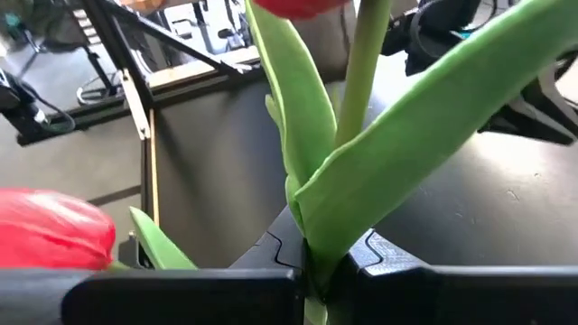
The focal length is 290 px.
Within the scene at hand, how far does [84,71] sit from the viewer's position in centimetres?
251.5

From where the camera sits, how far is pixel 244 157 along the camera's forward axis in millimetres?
535

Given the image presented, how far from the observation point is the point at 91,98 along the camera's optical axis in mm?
2096

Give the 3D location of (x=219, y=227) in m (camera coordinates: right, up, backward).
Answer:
(-0.100, -0.099, -0.434)

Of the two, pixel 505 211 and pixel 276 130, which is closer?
pixel 505 211

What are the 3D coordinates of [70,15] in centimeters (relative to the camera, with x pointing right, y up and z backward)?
(-104.6, 69.6, -140.1)

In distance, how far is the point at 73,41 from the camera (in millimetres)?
1617

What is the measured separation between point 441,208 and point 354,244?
0.40m

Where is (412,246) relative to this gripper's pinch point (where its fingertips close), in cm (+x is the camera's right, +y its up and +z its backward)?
(15.1, -9.4, -26.9)

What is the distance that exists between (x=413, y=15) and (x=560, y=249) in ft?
1.10

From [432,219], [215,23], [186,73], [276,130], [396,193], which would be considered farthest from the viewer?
[215,23]

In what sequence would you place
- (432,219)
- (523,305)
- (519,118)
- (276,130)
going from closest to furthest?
1. (523,305)
2. (519,118)
3. (432,219)
4. (276,130)

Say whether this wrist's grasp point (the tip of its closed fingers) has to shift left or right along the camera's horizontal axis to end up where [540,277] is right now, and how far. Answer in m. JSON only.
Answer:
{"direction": "right", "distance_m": 0.020}

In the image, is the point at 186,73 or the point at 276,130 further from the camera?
the point at 186,73

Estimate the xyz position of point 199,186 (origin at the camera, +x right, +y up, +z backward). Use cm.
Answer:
(-15.0, -4.5, -49.7)

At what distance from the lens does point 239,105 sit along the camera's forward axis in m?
0.66

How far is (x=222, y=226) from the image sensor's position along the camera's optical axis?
43.5 centimetres

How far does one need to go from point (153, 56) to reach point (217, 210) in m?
1.44

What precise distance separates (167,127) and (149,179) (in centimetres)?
14.8

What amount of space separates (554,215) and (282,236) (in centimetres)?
47.7

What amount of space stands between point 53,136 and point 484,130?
792 millimetres

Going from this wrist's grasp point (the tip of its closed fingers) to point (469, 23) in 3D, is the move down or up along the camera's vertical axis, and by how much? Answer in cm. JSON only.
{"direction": "up", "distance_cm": 17.2}

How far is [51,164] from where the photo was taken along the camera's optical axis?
5.856ft

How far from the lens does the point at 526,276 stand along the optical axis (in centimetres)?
3.5

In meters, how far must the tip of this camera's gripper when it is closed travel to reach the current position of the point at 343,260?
0.04

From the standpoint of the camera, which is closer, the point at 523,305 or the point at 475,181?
the point at 523,305

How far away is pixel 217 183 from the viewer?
0.50 metres
